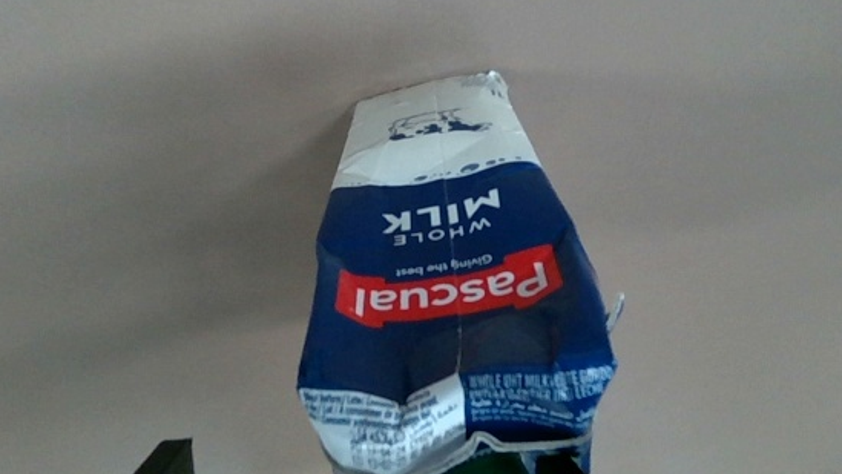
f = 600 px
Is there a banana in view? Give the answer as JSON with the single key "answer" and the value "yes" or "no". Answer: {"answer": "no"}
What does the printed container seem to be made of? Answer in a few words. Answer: coated cardboard
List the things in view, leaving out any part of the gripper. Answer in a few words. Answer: a blue and white milk carton, a plain pale surface
How far left/right, up/down and in/out from the fingertips is the milk carton near (x=451, y=353) (centimeters)? Answer: Right 1.9 centimetres, up 4.1 centimetres and back 4.3 centimetres
